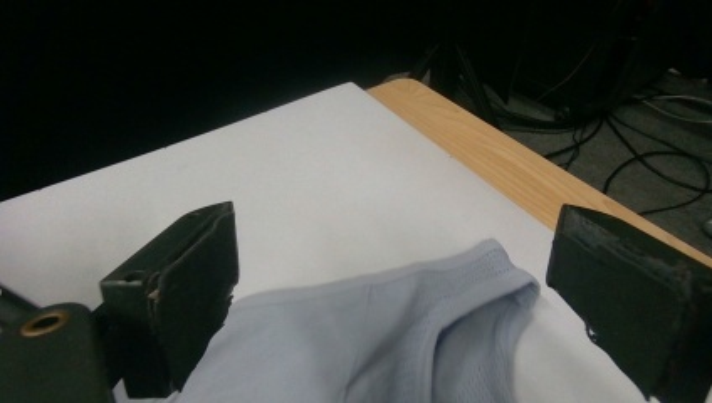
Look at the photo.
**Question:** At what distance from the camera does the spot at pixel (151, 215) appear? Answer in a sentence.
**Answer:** It's about 0.336 m away.

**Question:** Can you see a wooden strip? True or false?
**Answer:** True

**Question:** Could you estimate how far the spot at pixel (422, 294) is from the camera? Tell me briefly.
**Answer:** Looks like 0.244 m.

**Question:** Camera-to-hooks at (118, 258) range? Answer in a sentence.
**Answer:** No hooks in view, so I can't say.

